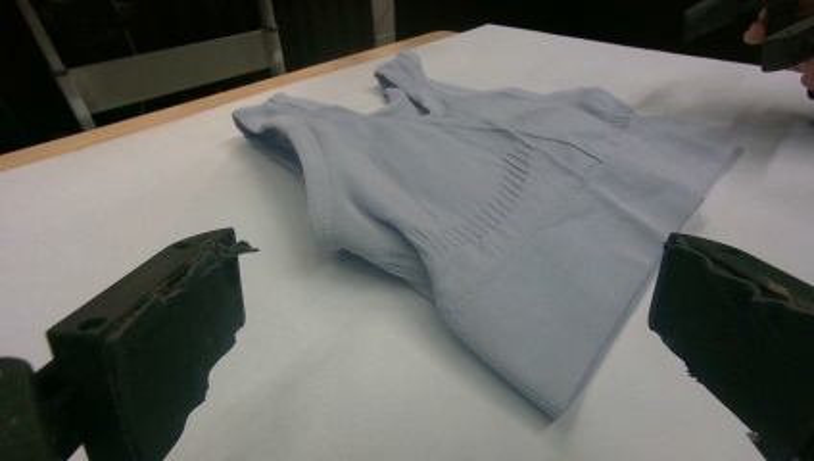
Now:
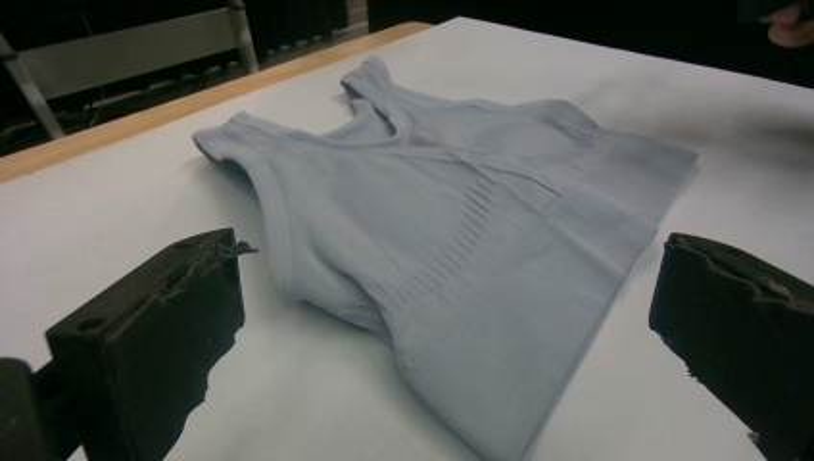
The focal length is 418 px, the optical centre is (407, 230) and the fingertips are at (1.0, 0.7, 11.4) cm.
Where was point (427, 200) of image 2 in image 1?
[465, 162]
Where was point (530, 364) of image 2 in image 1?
[575, 315]
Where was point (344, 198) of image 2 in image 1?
[382, 158]
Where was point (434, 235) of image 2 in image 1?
[473, 193]
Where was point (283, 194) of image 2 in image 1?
[323, 151]
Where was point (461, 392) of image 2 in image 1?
[505, 337]
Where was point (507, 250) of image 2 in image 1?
[548, 209]
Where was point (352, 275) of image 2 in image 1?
[391, 222]
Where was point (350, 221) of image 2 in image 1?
[388, 178]
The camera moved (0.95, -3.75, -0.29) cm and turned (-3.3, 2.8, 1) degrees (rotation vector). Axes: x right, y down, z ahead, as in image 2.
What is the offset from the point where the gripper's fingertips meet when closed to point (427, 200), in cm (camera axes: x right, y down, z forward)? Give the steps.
Same point in image 1: (465, 162)
Lens distortion: small
Without the rotation = (465, 162) rotated by (3.3, -2.8, -1) degrees = (443, 137)
Parallax in y = 137 - 200 = -63 px
Pixels from centre = 137 - 230 = -93 px
Depth = (focal length · move down - pixels from centre · move ahead) / parallax = (418 · (-3.75) - (-93) · (-0.29)) / (-63) = (-1567.5 - 26.97) / (-63) = -1594.47 / (-63) = 25.3 cm
Right of the camera = (x - centre x) · depth / focal length = (427 - 407) · 25.3 / 418 = 1.2 cm
Down from the camera = (y - centre y) · depth / focal length = (200 - 230) · 25.3 / 418 = -1.8 cm
From the fingertips = (right, down, depth) - fingertips = (1.2, -1.8, 25.3) - (1.0, 0.7, 11.4) = (0.2, -2.5, 13.9) cm
Between the fingers? no
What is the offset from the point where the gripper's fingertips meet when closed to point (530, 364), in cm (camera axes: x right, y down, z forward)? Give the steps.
Same point in image 1: (575, 315)
Lens distortion: small
Without the rotation = (575, 315) rotated by (3.3, -2.8, -1) degrees = (551, 286)
Parallax in y = 286 - 364 = -78 px
Pixels from centre = 286 - 230 = 56 px
Depth = (focal length · move down - pixels from centre · move ahead) / parallax = (418 · (-3.75) - 56 · (-0.29)) / (-78) = (-1567.5 - (-16.24)) / (-78) = -1551.26 / (-78) = 19.9 cm
Right of the camera = (x - centre x) · depth / focal length = (530 - 407) · 19.9 / 418 = 5.9 cm
Down from the camera = (y - centre y) · depth / focal length = (364 - 230) · 19.9 / 418 = 6.4 cm
From the fingertips = (right, down, depth) - fingertips = (5.9, 6.4, 19.9) - (1.0, 0.7, 11.4) = (4.9, 5.7, 8.5) cm
Between the fingers? no
